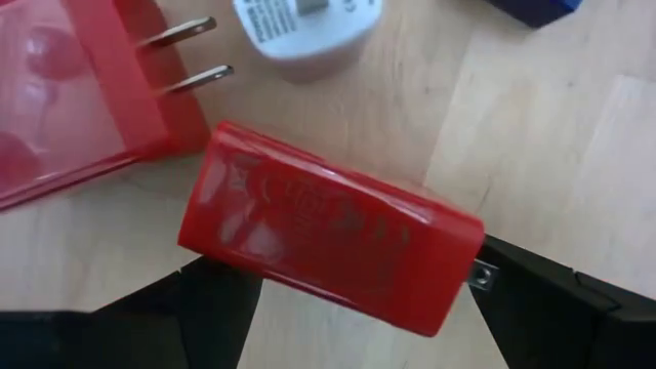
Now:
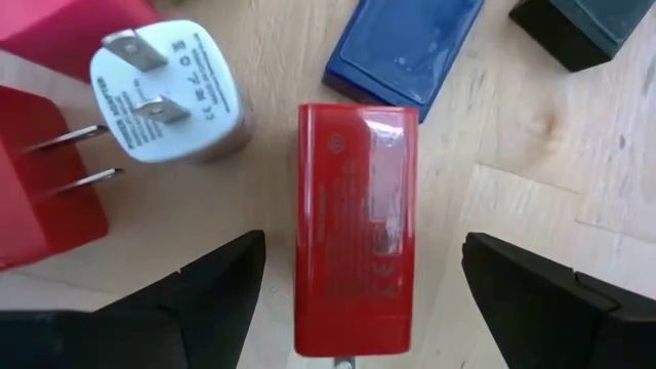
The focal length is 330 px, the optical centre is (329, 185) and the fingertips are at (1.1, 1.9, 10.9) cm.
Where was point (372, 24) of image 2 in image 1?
out of view
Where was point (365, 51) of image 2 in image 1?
out of view
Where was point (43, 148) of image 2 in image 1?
[154, 42]
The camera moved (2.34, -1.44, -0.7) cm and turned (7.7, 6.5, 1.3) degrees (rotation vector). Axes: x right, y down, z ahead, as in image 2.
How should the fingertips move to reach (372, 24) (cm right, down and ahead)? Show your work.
In image 1: out of view, so can't triangulate
Estimated depth ≈ 9.7 cm
Right of the camera = (x − centre x) × depth ÷ focal length = (372 − 329) × 9.7 ÷ 330 = 1.3 cm
Down from the camera = (y − centre y) × depth ÷ focal length = (24 − 185) × 9.7 ÷ 330 = -4.7 cm
From the fingertips = (right, down, depth) − fingertips = (1.3, -4.7, 9.7) − (1.1, 1.9, 10.9) = (0.2, -6.6, -1.2) cm
Would closing now pinch that exact spot? no
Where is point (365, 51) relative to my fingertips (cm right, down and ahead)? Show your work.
In image 1: out of view, so can't triangulate
Estimated depth ≈ 9.8 cm
Right of the camera = (x − centre x) × depth ÷ focal length = (365 − 329) × 9.8 ÷ 330 = 1.1 cm
Down from the camera = (y − centre y) × depth ÷ focal length = (51 − 185) × 9.8 ÷ 330 = -4.0 cm
From the fingertips = (right, down, depth) − fingertips = (1.1, -4.0, 9.8) − (1.1, 1.9, 10.9) = (0.0, -5.9, -1.1) cm
Would closing now pinch that exact spot? no
